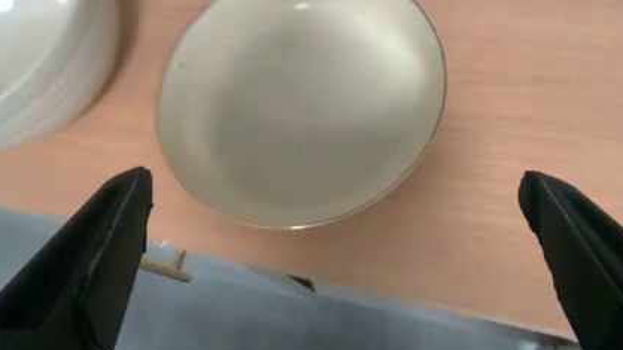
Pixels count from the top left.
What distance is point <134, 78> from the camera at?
30.3 centimeters
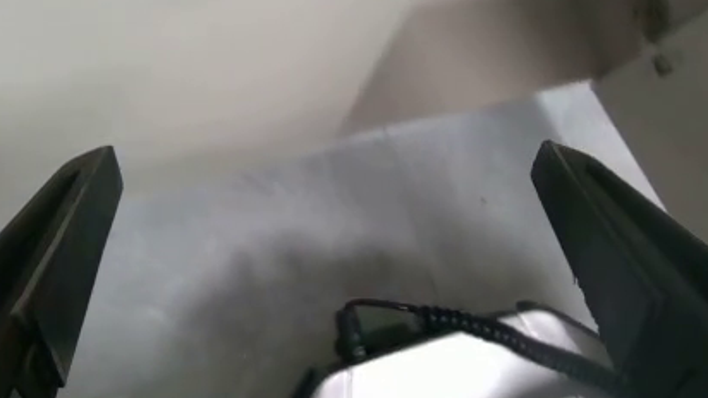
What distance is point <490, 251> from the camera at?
83.5 centimeters
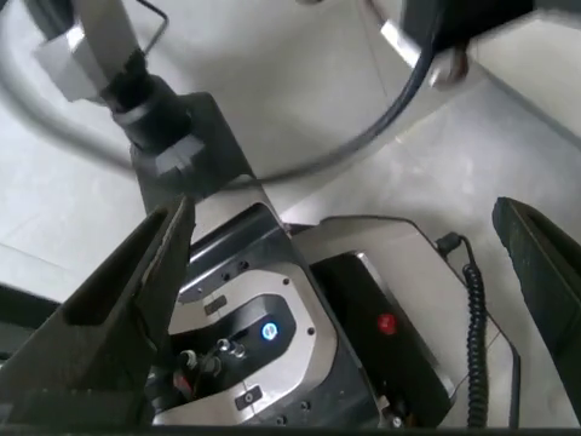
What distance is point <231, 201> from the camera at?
49.5 centimeters
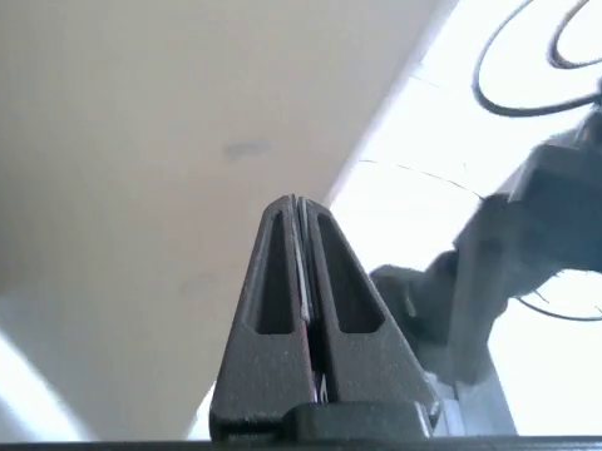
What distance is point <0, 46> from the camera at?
34.2 centimeters
